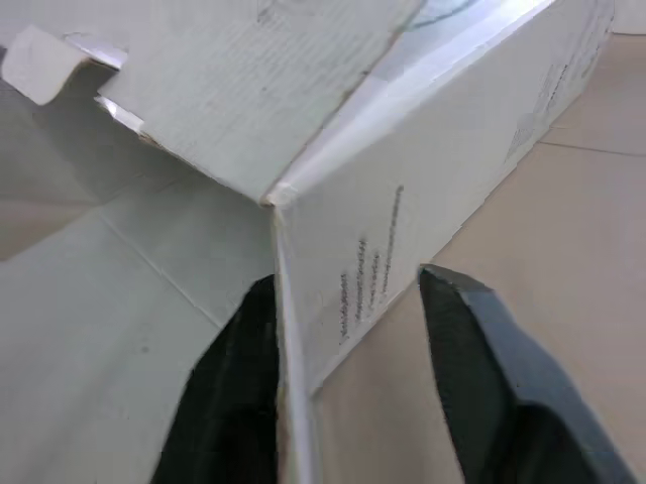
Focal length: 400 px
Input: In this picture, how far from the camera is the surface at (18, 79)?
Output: 9.1 centimetres
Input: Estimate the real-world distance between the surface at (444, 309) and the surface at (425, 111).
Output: 4.3 centimetres
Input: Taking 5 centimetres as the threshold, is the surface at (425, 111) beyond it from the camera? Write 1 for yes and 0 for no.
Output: 1
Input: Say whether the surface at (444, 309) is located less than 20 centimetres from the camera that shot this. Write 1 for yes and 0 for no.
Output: 1
